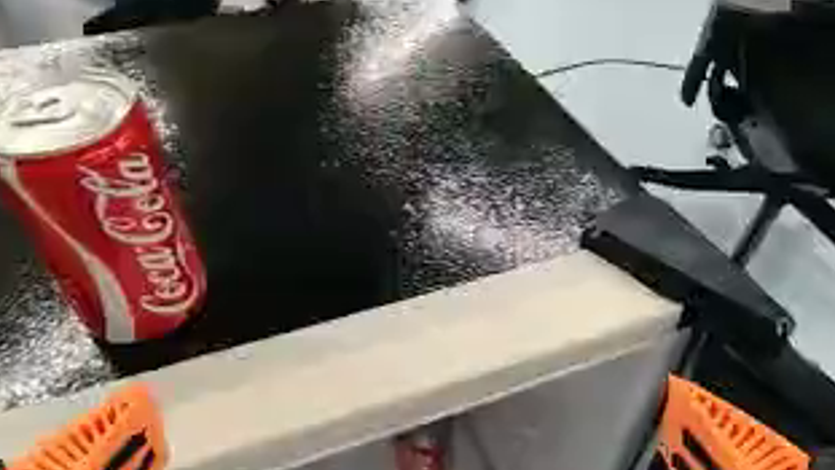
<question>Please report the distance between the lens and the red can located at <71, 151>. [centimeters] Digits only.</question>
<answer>20.6</answer>
